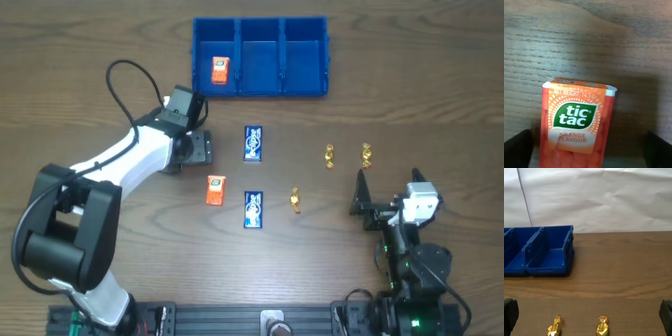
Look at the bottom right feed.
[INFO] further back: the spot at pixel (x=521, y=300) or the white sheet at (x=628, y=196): white sheet at (x=628, y=196)
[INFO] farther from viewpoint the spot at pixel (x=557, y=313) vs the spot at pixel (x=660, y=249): spot at pixel (x=660, y=249)
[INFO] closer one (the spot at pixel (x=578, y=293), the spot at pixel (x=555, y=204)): spot at pixel (x=578, y=293)
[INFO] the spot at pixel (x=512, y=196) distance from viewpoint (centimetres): 55
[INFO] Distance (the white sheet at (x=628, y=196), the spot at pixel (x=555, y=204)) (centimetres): 26
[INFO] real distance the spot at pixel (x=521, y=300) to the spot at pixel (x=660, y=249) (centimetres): 41
